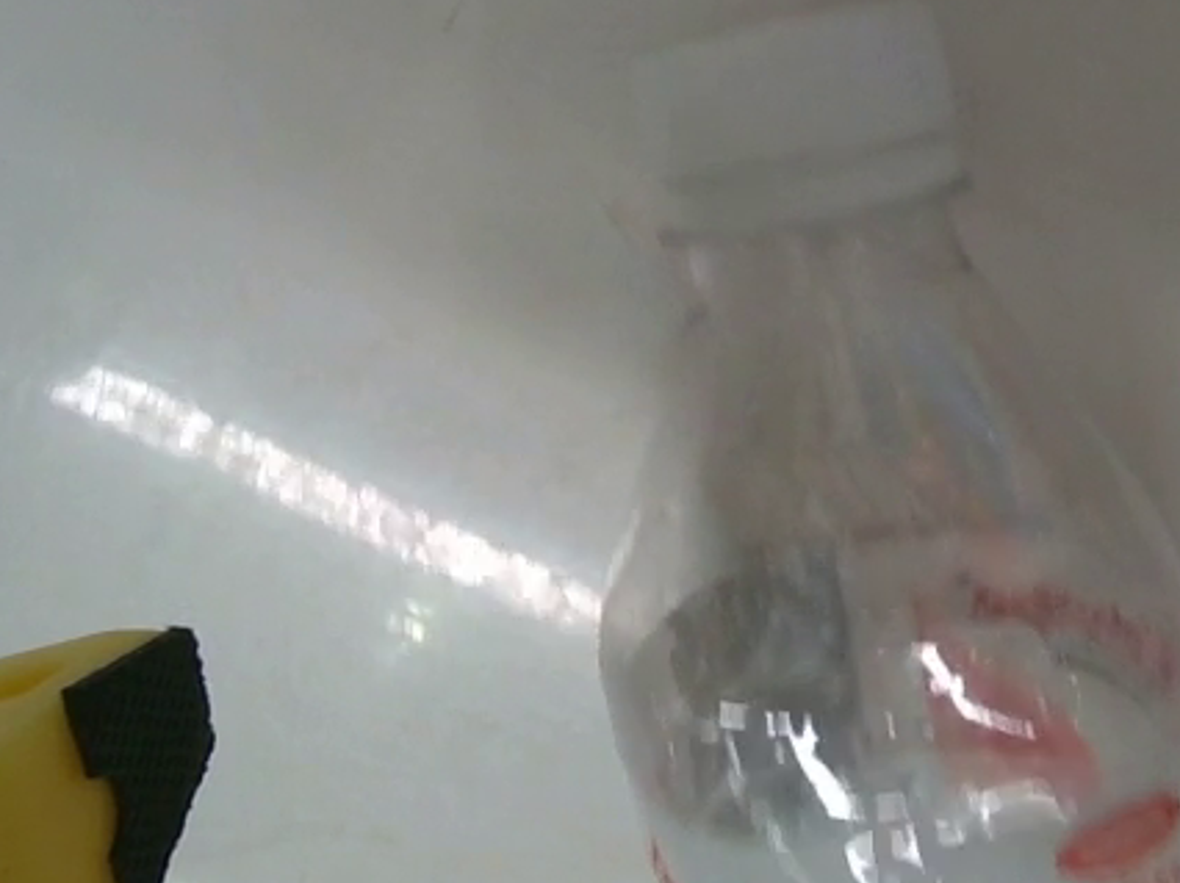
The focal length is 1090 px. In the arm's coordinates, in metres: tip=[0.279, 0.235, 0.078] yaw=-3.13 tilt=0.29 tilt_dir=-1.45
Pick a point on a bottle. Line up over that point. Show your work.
Bottle: at (979, 632)
Going straight down, the gripper lands at: (745, 458)
Error right in the image: about 0.023 m
Error up in the image: about 0.000 m
Image right, in the arm's axes = (cos(yaw), sin(yaw)) = (cos(-3.13), sin(-3.13)) = (-1.000, -0.012)
Image up, in the arm's axes = (-sin(yaw), cos(yaw)) = (0.012, -1.000)
Move = error right * image right + error up * image up = 0.023 * (-1.000, -0.012) + 0.000 * (0.012, -1.000) = (-0.023, 0.000) m
New position = tip + move = (0.279, 0.235) + (-0.023, 0.000) = (0.256, 0.235) m
Length of the move = sqrt((-0.023)^2 + 0.000^2) = 0.023 m
Lined up before the move (within 0.02 m)? 0.023 >= 0.02, so no
